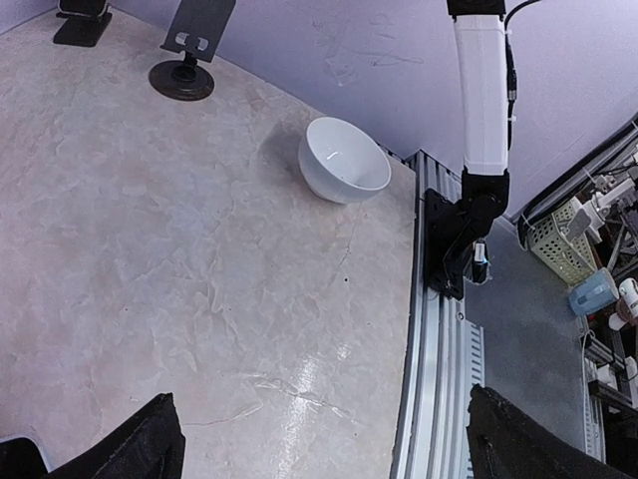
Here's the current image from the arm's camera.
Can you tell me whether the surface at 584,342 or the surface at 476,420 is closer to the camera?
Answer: the surface at 476,420
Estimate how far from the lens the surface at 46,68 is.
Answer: 32.3 centimeters
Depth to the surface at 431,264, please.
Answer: 46.2 centimeters
